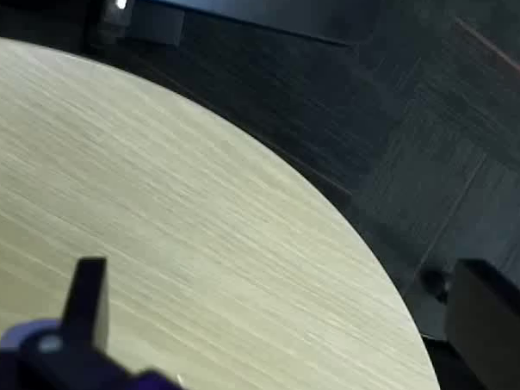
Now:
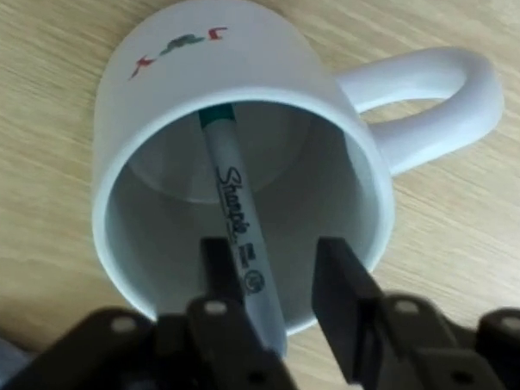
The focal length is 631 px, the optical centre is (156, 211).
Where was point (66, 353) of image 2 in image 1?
on the gripper
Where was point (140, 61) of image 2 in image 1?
out of view
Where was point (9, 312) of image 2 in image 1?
out of view
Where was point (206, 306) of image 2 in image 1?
on the gripper
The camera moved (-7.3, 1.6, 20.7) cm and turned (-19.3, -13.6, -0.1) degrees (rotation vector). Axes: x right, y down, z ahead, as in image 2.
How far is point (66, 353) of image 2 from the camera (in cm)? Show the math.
Match in image 1: it moves with the camera, so can't triangulate
Estimated depth: about 11.1 cm
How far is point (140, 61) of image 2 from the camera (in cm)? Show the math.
Match in image 1: out of view, so can't triangulate
Estimated depth: about 21.9 cm
